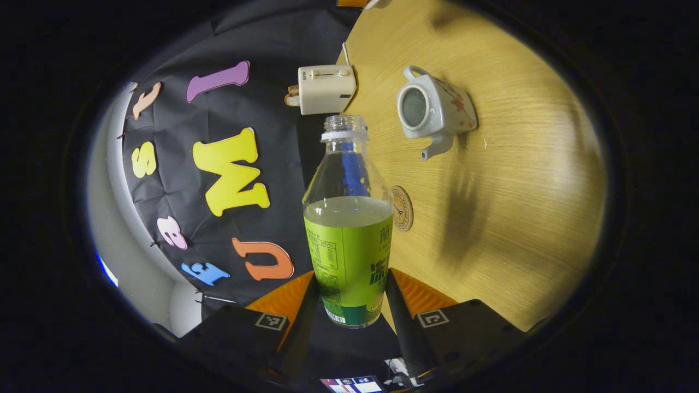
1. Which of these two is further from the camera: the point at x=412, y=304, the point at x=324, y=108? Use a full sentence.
Comparing how far the point at x=412, y=304 and the point at x=324, y=108 are from the camera, the farther is the point at x=324, y=108.
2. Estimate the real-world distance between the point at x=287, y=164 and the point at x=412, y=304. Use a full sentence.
The distance from the point at x=287, y=164 to the point at x=412, y=304 is 64.4 centimetres.
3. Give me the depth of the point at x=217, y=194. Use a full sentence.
The picture puts the point at x=217, y=194 at a depth of 58.3 centimetres.
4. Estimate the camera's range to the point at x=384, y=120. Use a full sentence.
The point at x=384, y=120 sits 31.9 centimetres from the camera.
